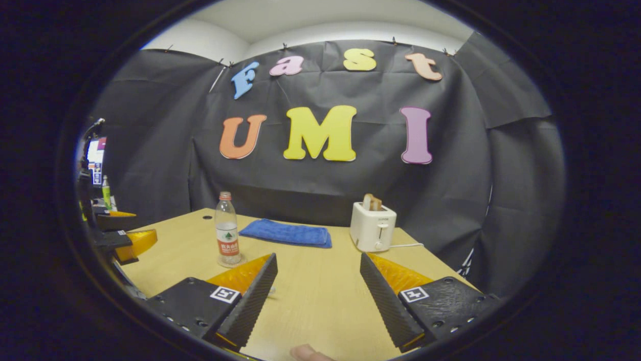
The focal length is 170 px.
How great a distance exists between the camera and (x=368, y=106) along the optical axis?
75.9 centimetres

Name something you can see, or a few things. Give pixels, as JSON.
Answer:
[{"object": "water bottle", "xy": [227, 230]}]

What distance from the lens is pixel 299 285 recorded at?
340 mm

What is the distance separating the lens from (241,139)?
0.936 metres

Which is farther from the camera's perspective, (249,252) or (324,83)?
(324,83)

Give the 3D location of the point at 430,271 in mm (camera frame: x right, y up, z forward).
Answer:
(349, -307, 368)

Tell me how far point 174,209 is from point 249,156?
2.291ft

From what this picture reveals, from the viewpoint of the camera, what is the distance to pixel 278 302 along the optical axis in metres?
0.262

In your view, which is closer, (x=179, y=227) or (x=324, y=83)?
(x=179, y=227)

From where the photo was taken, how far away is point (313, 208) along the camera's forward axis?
85.2 centimetres

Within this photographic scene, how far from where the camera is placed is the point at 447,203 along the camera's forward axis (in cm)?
65.7

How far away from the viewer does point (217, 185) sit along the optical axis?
0.973 meters

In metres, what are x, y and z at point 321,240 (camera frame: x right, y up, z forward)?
(0.004, -0.261, 0.611)

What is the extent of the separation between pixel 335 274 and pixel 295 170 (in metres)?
0.604

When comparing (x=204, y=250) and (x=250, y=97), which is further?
(x=250, y=97)

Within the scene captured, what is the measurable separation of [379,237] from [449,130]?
0.682m

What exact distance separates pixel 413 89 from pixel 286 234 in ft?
3.368

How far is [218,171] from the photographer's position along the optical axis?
3.134ft
